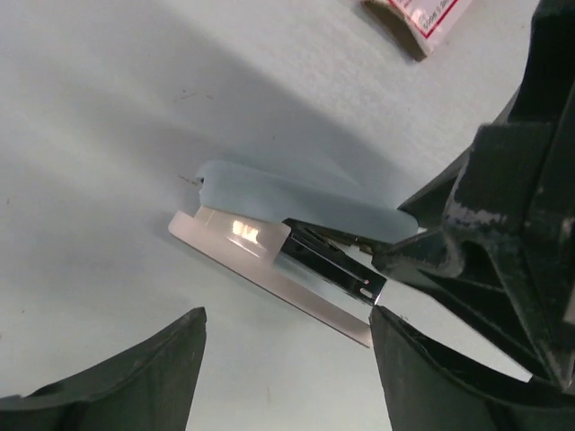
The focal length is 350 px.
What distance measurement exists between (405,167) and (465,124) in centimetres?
3.8

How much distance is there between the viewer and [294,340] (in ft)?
0.656

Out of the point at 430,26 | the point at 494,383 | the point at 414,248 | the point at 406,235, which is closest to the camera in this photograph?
the point at 494,383

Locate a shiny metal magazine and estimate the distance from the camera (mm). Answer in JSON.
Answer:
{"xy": [332, 269], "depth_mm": 153}

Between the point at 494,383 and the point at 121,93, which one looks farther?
the point at 121,93

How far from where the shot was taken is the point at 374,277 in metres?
0.152

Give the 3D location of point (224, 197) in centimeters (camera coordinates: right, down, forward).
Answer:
(-2.6, -0.8, 13.8)

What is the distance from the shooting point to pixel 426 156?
18.1 centimetres

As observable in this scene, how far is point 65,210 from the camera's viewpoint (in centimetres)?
16.2

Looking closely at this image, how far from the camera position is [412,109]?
17.3cm

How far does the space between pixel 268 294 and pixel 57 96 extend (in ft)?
0.440

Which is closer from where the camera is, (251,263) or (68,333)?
(251,263)

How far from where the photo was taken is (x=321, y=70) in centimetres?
16.2

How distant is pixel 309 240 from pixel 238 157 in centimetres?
5.3

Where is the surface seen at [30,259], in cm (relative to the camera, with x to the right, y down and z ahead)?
(-12.4, 1.9, 16.6)

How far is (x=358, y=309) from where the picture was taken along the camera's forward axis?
19.5 centimetres

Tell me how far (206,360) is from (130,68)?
152mm

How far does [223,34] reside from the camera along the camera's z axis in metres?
0.151

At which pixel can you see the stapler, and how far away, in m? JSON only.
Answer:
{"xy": [269, 202], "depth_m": 0.137}
